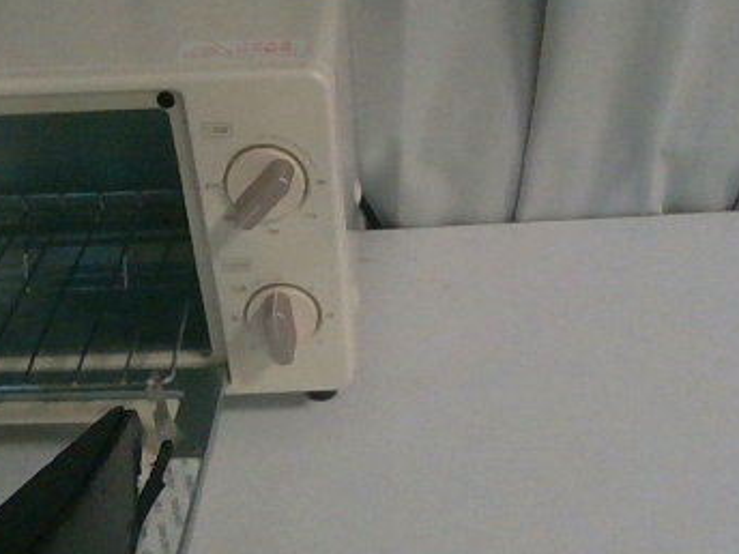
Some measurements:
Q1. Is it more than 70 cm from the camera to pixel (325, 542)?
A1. no

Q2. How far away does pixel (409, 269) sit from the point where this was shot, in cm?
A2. 58.0 cm

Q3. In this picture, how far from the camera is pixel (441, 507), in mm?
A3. 411 mm

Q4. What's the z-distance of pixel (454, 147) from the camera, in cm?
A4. 58.0 cm

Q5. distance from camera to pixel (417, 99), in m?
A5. 0.554 m

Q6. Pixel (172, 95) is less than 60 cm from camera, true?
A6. yes

